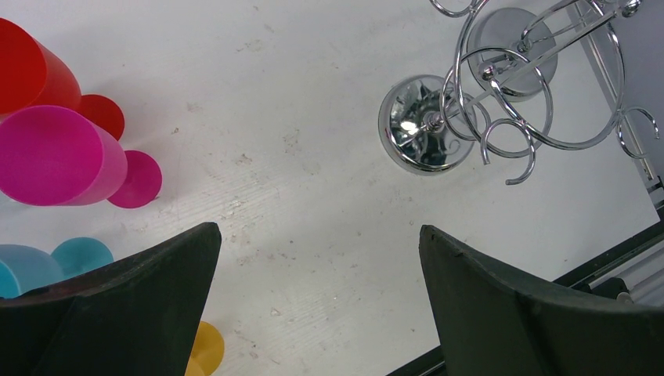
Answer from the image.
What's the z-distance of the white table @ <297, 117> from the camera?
47.1 cm
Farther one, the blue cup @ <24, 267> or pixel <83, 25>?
pixel <83, 25>
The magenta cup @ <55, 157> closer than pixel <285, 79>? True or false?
true
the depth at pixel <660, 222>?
56.3 cm
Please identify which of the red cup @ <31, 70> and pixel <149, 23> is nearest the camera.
the red cup @ <31, 70>
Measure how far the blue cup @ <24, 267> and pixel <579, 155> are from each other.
71.8 cm
